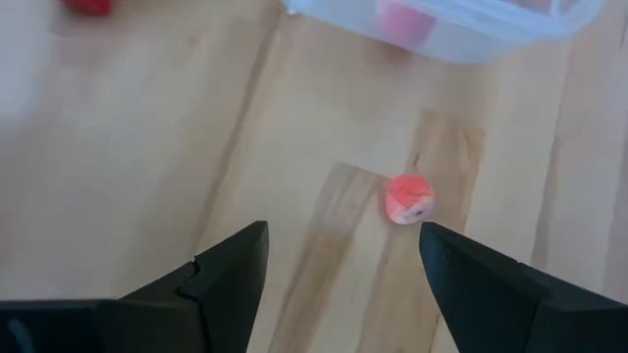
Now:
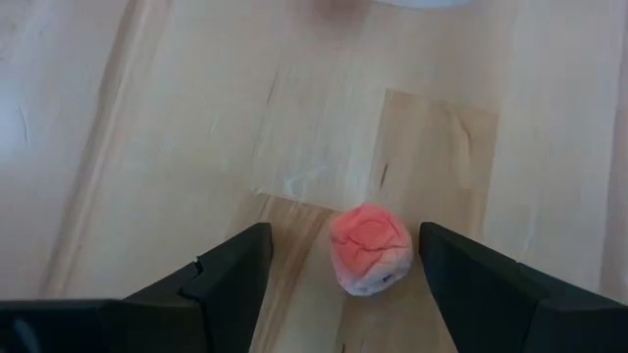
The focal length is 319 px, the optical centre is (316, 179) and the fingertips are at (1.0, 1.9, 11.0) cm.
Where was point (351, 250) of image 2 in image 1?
[401, 193]
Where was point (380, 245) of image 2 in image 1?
[418, 192]
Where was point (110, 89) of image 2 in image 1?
[254, 86]
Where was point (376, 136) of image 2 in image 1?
[413, 136]
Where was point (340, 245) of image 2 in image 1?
[393, 191]
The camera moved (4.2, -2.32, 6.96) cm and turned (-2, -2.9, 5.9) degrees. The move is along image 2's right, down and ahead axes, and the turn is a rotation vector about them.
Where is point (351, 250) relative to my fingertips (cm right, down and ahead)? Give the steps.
Same point in image 1: (401, 193)
Lens distortion: small
Without the rotation = (401, 193) rotated by (2, 2.9, -5.9) degrees = (419, 172)
Parallax in y = 172 - 250 = -78 px
Pixels from centre = 172 - 179 = -7 px
Depth = (focal length * move down - pixels from centre * move ahead) / parallax = (319 * (-2.32) - (-7) * 6.96) / (-78) = (-740.08 - (-48.72)) / (-78) = -691.36 / (-78) = 8.9 cm
Right of the camera = (x - centre x) * depth / focal length = (351 - 316) * 8.9 / 319 = 1.0 cm
Down from the camera = (y - centre y) * depth / focal length = (250 - 179) * 8.9 / 319 = 2.0 cm
From the fingertips = (right, down, depth) - fingertips = (1.0, 2.0, 8.9) - (1.0, 1.9, 11.0) = (0.0, 0.1, -2.1) cm
Would the fingertips close on that exact spot? yes
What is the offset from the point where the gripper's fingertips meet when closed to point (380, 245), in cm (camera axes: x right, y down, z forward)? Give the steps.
Same point in image 1: (418, 192)
Lens distortion: small
Without the rotation = (418, 192) rotated by (2, 2.9, -5.9) degrees = (436, 169)
Parallax in y = 169 - 245 = -76 px
Pixels from centre = 169 - 179 = -10 px
Depth = (focal length * move down - pixels from centre * move ahead) / parallax = (319 * (-2.32) - (-10) * 6.96) / (-76) = (-740.08 - (-69.6)) / (-76) = -670.48 / (-76) = 8.8 cm
Right of the camera = (x - centre x) * depth / focal length = (380 - 316) * 8.8 / 319 = 1.8 cm
Down from the camera = (y - centre y) * depth / focal length = (245 - 179) * 8.8 / 319 = 1.8 cm
From the fingertips = (right, down, depth) - fingertips = (1.8, 1.8, 8.8) - (1.0, 1.9, 11.0) = (0.8, -0.1, -2.2) cm
Would the fingertips close on that exact spot? yes
